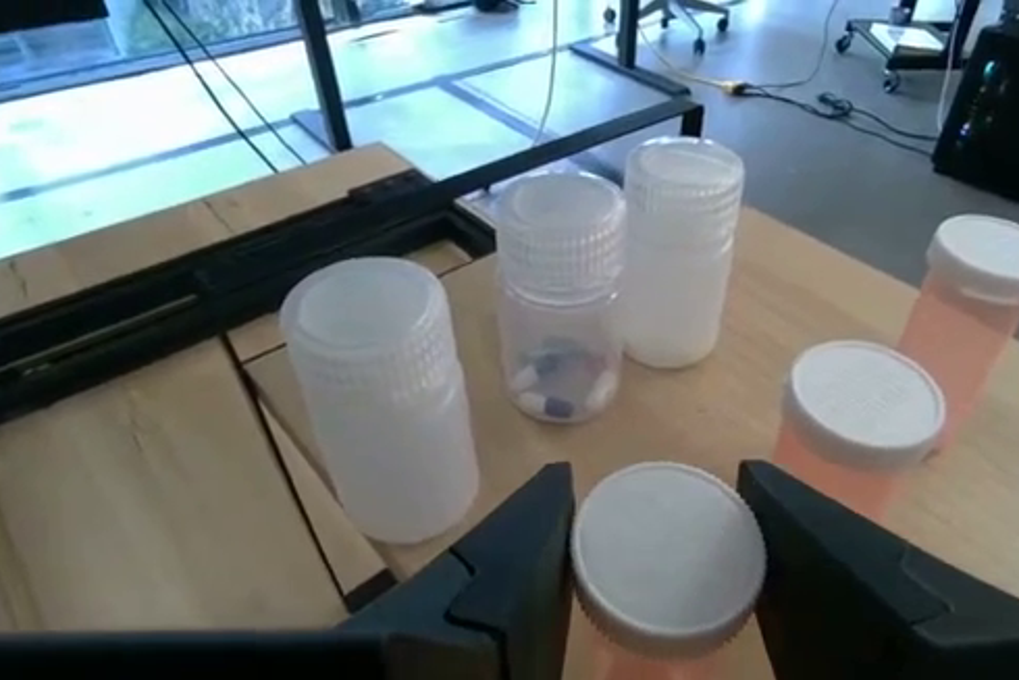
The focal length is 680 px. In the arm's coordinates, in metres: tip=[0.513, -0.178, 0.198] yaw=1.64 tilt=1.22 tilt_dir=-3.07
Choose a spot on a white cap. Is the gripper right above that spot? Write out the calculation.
White cap: pixel (664, 537)
Where the gripper would land: below the picture
Gap right in the picture ~ -0.002 m
Gap up in the picture ~ -0.016 m, ignoring height (the point only appears above the landing spot because of the viewpoint)
Picture right, in the arm's axes = (cos(yaw), sin(yaw)) = (cos(1.64), sin(1.64)) = (-0.069, 0.998)
Picture up, in the arm's axes = (-sin(yaw), cos(yaw)) = (-0.998, -0.069)
Move = gap right * picture right + gap up * picture up = -0.002 * (-0.069, 0.998) + (-0.016) * (-0.998, -0.069) = (0.016, -0.001) m
New position = tip + move = (0.513, -0.178) + (0.016, -0.001) = (0.529, -0.179) m
Length of the move = sqrt(0.016**2 + (-0.001)**2) = 0.016 m
Lined up (within 0.02 m)? 0.016 < 0.02, so yes
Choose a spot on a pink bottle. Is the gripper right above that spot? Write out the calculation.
Pink bottle: pixel (864, 400)
Where the gripper would land: below the picture
Gap right in the picture ~ 0.034 m
Gap up in the picture ~ 0.014 m
Picture right, in the arm's axes = (cos(yaw), sin(yaw)) = (cos(1.64), sin(1.64)) = (-0.069, 0.998)
Picture up, in the arm's axes = (-sin(yaw), cos(yaw)) = (-0.998, -0.069)
Move = gap right * picture right + gap up * picture up = 0.034 * (-0.069, 0.998) + 0.014 * (-0.998, -0.069) = (-0.016, 0.033) m
New position = tip + move = (0.513, -0.178) + (-0.016, 0.033) = (0.497, -0.145) m
Length of the move = sqrt((-0.016)**2 + 0.033**2) = 0.037 m
Lined up (within 0.02 m)? 0.037 >= 0.02, so no
